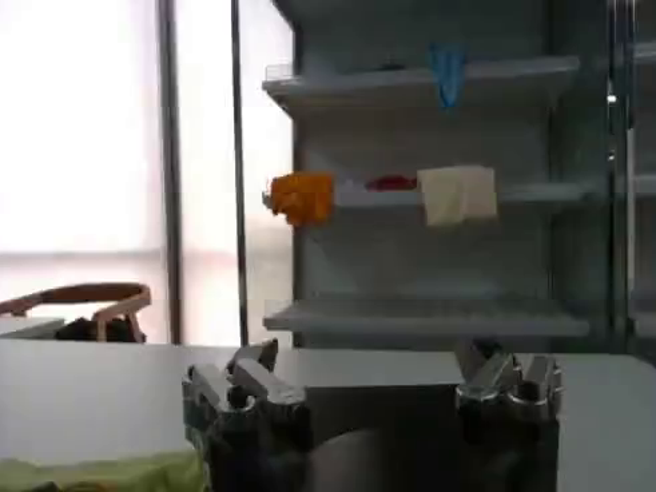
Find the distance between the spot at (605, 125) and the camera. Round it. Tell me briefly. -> Depth: 1.0 meters.
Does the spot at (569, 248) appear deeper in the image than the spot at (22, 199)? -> No
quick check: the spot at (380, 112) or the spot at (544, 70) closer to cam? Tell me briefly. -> The spot at (544, 70), it seems.
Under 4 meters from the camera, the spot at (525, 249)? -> Yes
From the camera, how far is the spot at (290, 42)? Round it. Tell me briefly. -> Depth: 1.7 meters.
